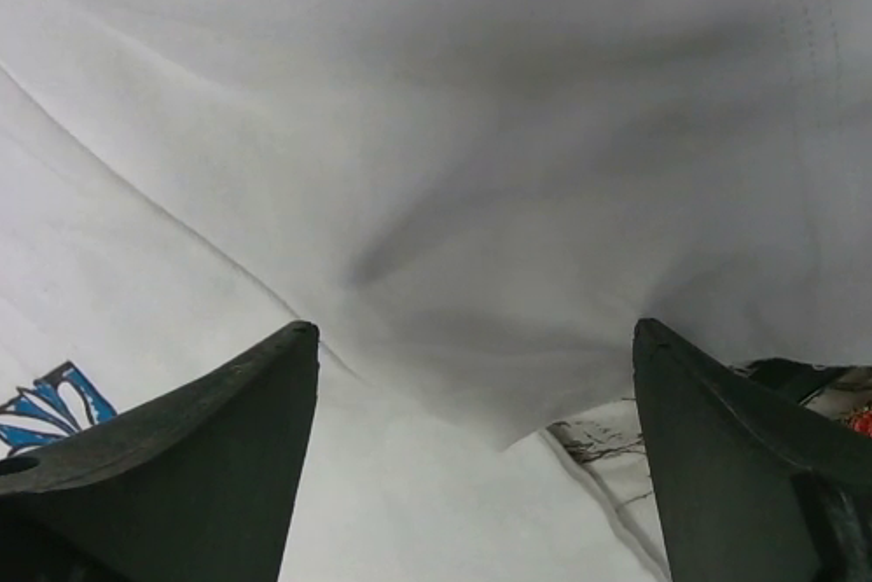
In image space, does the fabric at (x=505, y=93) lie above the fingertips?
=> yes
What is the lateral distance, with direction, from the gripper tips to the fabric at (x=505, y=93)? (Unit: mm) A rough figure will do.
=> right 7 millimetres
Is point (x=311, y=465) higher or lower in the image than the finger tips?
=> lower
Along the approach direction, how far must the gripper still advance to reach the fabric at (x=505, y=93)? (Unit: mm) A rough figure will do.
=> 17 millimetres
